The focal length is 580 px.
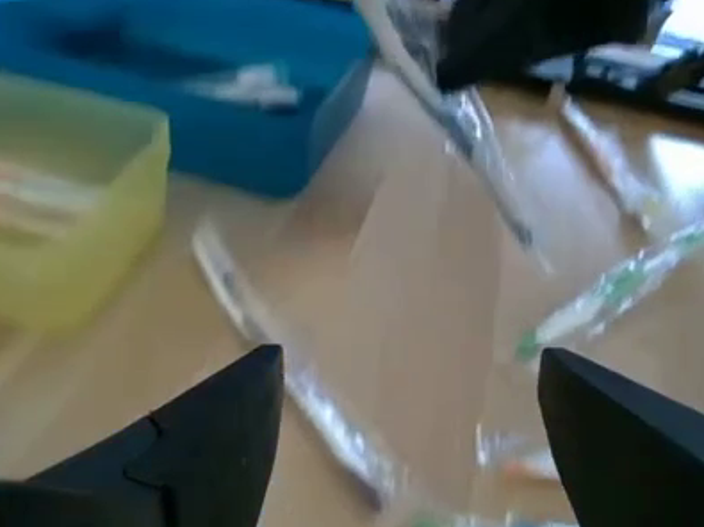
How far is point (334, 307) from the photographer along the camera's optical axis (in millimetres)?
328

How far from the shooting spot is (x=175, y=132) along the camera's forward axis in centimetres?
37.3

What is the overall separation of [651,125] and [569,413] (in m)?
0.534

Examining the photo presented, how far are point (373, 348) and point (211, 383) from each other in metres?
0.227

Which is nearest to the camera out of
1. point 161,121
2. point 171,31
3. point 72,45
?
point 161,121

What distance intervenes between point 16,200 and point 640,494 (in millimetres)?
326

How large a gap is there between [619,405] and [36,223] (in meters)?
0.317

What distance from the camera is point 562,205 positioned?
16.82 inches

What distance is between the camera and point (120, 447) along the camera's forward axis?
66 mm

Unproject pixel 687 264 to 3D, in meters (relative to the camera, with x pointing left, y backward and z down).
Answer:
(-0.231, -0.393, 0.001)

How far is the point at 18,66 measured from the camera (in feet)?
1.232

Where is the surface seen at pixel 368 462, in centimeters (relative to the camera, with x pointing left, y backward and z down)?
(-0.7, -25.5, 8.8)

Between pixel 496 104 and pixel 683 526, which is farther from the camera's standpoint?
pixel 496 104

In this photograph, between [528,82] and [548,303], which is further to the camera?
[528,82]

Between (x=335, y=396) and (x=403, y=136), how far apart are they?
0.261 metres

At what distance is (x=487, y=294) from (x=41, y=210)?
0.258m

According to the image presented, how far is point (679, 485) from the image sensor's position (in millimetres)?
66

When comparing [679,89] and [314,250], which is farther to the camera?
[679,89]

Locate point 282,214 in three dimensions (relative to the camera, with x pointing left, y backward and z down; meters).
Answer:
(0.046, -0.383, -0.032)

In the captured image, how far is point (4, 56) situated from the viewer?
37.6 centimetres

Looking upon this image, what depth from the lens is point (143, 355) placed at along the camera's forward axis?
28.9 centimetres

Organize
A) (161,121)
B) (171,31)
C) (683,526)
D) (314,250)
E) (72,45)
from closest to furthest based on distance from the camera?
(683,526) < (161,121) < (314,250) < (72,45) < (171,31)

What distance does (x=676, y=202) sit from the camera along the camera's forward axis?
44.9 cm
